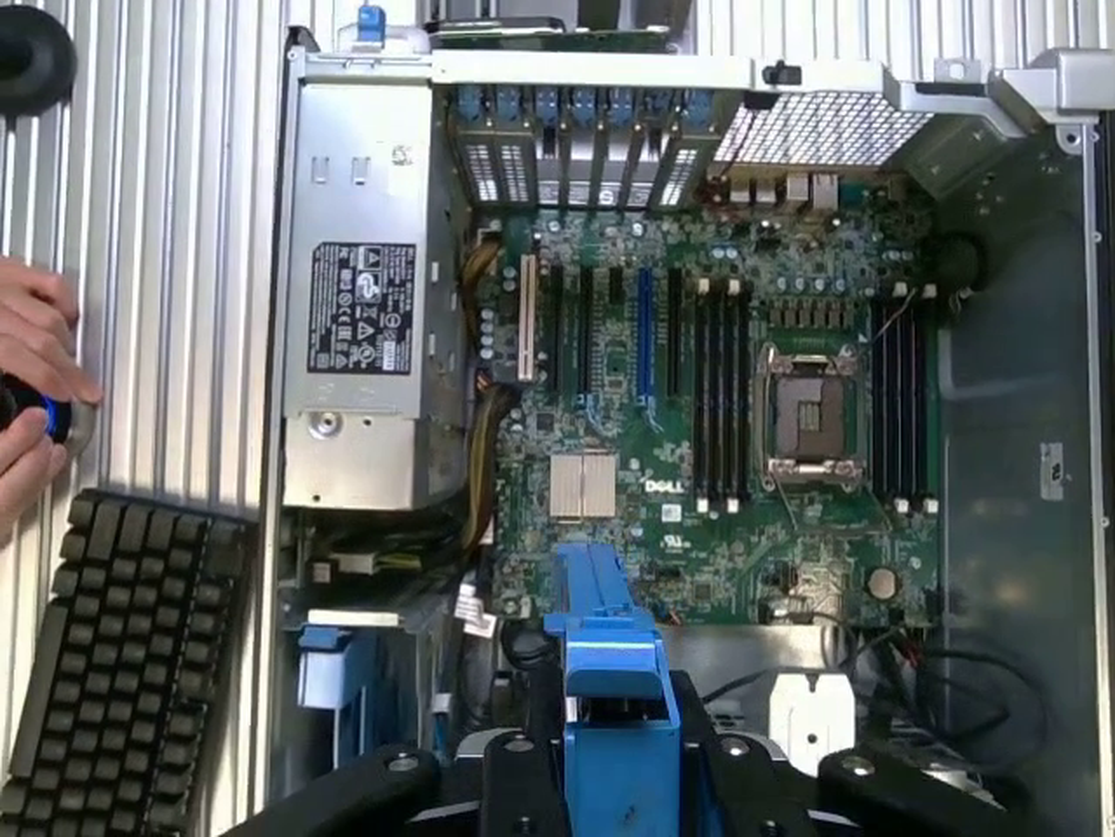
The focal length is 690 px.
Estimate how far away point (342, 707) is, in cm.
33.2
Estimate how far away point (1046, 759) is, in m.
0.36
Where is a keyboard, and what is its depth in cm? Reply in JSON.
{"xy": [112, 673], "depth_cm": 45.8}
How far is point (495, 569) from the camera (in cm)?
47.1
